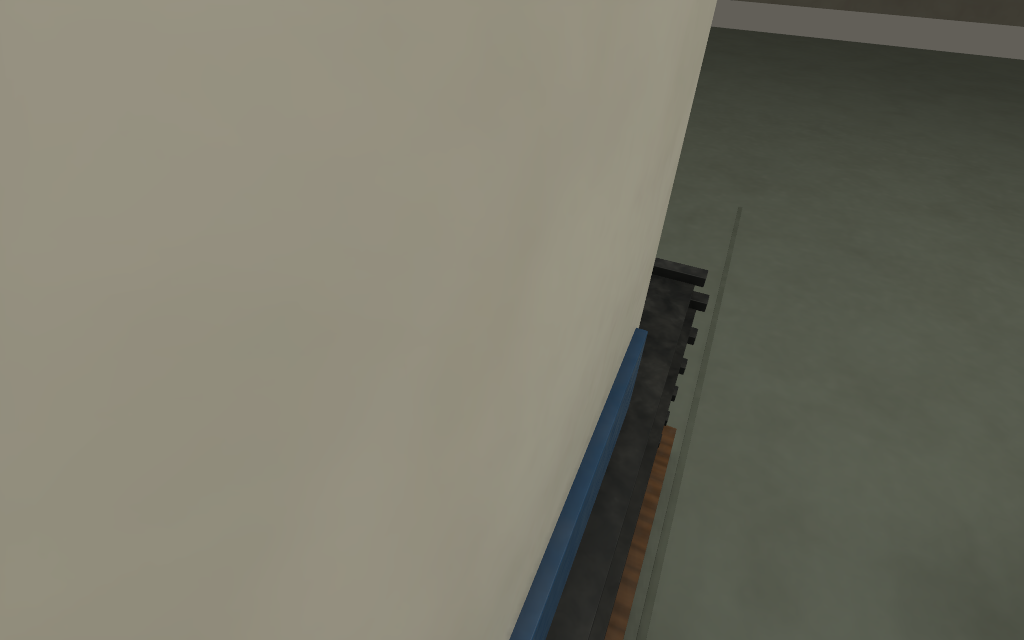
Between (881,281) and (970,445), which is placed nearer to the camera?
(970,445)

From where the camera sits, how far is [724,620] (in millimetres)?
1385

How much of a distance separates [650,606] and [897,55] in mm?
7593

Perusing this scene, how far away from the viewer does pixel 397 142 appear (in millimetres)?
108

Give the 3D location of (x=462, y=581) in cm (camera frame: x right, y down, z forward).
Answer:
(-2.5, 13.2, 26.2)

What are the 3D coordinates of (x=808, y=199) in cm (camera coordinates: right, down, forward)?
(188.3, -76.5, 328.4)

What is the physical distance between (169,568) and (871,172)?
14.780 feet

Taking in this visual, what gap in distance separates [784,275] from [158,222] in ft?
9.66

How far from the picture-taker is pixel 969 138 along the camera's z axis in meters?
4.17

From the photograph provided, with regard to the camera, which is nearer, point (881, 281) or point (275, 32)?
point (275, 32)

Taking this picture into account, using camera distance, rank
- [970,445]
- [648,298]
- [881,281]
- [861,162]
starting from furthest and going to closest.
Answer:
[861,162] > [881,281] > [970,445] > [648,298]

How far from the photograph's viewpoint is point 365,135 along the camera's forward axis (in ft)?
0.32

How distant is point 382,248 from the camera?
0.372 feet

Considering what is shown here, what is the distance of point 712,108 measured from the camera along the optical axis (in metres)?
4.60

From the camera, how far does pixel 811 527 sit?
1.59m

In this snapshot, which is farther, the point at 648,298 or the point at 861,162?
the point at 861,162

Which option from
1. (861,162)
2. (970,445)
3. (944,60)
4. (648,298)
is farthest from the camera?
(944,60)

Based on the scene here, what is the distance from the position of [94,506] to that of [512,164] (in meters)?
0.14

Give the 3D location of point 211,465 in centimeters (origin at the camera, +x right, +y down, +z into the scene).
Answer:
(-5.0, 2.4, 8.6)

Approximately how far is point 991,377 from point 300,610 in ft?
9.26

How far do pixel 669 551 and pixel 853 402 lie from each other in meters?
1.03

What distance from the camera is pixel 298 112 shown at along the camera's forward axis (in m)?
0.08

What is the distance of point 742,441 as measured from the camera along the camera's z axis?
1.83 m
